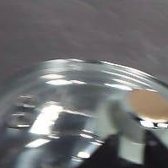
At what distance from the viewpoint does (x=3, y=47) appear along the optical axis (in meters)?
0.602

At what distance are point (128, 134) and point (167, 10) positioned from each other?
25.35 inches

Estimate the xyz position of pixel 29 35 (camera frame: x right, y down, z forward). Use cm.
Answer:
(-8.9, -7.9, 64.1)

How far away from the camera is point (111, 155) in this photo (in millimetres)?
114

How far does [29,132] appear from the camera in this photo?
0.337 metres

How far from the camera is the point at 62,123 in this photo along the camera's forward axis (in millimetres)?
354

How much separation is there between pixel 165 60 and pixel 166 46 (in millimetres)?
49

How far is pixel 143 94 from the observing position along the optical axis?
288 millimetres

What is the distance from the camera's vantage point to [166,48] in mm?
733

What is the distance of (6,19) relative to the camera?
2.166ft

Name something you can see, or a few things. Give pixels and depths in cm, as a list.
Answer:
- lid (49, 126): 34.8 cm
- knob (150, 106): 27.9 cm

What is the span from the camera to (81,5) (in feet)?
2.513

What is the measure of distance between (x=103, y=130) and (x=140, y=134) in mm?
32

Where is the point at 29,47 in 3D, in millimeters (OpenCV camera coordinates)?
(-85, -57, 617)

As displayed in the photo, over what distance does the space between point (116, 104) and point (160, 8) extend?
2.033 feet
